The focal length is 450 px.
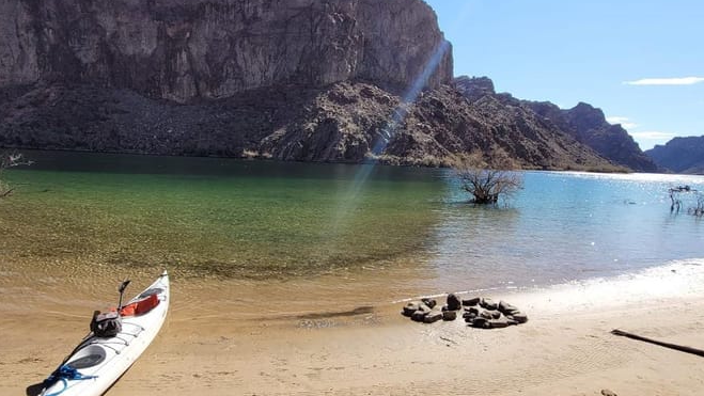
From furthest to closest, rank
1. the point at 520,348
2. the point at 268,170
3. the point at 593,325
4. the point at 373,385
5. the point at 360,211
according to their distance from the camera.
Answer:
the point at 268,170 → the point at 360,211 → the point at 593,325 → the point at 520,348 → the point at 373,385

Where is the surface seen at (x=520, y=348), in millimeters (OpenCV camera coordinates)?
(3066, 2772, 8450)

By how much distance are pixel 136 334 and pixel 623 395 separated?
747 cm

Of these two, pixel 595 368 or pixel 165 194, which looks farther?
pixel 165 194

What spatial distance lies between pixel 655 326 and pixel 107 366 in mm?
10807

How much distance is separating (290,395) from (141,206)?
22.2 meters

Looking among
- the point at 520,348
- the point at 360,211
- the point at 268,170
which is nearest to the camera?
the point at 520,348

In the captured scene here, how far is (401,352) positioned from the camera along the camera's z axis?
26.5 ft

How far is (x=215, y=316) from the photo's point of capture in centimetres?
964

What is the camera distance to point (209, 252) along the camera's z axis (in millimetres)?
15224

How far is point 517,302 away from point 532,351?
341 cm

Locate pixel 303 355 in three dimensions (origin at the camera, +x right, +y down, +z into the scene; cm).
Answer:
(-85, 275, 773)

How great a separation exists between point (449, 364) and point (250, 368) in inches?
129

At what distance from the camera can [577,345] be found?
8752 millimetres

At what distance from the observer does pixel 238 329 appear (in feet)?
29.2

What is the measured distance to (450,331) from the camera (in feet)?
30.3

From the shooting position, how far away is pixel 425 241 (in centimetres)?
1927

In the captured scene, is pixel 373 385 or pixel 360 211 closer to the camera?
pixel 373 385

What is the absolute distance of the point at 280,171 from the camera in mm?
66667

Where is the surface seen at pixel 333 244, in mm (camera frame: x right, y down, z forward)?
(-760, 1860, 17630)

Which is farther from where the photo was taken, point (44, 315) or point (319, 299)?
point (319, 299)

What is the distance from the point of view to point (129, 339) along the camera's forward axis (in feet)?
22.4

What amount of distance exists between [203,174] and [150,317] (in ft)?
157
